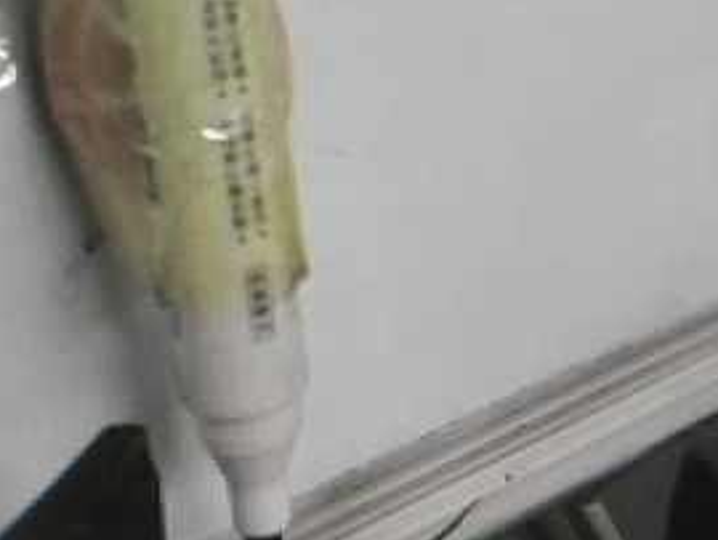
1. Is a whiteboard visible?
yes
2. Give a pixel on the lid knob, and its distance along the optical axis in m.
no lid knob in view
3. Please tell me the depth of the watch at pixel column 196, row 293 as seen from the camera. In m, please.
no watch visible
